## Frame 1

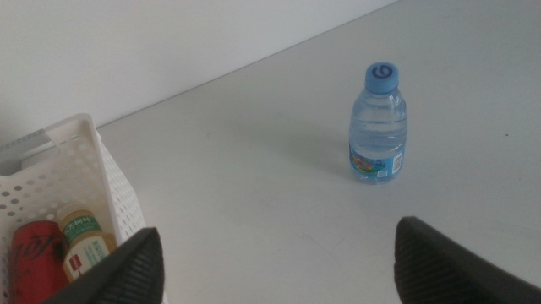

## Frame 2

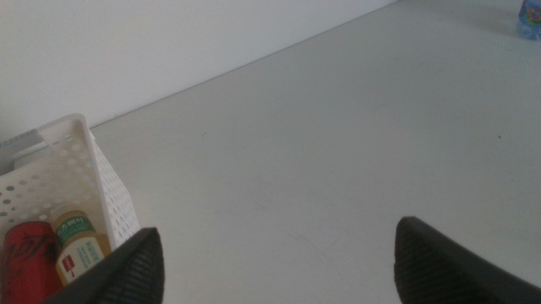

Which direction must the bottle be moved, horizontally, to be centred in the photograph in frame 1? left
